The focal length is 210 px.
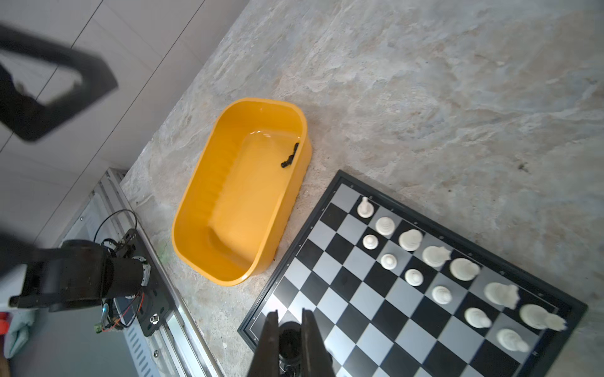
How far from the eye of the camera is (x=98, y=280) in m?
0.30

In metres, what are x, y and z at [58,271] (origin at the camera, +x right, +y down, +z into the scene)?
(-0.296, 0.081, 0.269)

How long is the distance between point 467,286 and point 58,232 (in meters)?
0.86

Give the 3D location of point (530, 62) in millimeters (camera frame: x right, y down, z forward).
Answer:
(285, -157, 254)

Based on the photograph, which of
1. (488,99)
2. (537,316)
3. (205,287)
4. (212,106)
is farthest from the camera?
(212,106)

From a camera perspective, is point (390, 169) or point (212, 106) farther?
point (212, 106)

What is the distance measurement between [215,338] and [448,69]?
49.1 cm

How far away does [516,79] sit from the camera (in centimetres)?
25.5

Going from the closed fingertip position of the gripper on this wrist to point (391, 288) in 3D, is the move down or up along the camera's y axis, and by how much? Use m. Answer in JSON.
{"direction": "down", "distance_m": 0.038}

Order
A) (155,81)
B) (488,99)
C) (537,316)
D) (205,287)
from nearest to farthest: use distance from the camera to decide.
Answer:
1. (537,316)
2. (488,99)
3. (205,287)
4. (155,81)

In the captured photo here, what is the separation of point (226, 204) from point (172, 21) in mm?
431

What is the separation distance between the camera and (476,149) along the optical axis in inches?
9.95

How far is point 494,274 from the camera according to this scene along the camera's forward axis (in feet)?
0.67

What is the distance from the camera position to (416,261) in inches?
9.07

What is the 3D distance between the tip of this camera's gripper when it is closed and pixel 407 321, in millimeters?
188

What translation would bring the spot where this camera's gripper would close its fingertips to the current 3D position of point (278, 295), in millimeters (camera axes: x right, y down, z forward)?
(-15, 64, 186)

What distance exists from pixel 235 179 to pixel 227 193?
27mm

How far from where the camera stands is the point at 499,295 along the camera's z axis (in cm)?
19.4

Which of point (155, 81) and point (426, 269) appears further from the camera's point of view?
point (155, 81)

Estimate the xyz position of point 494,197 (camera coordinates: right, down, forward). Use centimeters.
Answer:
(22.7, -0.6, 23.5)

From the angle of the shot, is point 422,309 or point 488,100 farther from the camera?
point 488,100

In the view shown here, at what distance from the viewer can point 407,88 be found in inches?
11.94

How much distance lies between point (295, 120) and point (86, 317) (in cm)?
56.0

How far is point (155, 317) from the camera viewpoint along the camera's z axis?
360 millimetres

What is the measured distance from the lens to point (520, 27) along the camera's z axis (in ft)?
0.88

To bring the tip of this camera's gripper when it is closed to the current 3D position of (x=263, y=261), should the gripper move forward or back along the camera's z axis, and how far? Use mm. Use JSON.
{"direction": "forward", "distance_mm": 176}

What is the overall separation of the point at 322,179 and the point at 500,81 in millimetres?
243
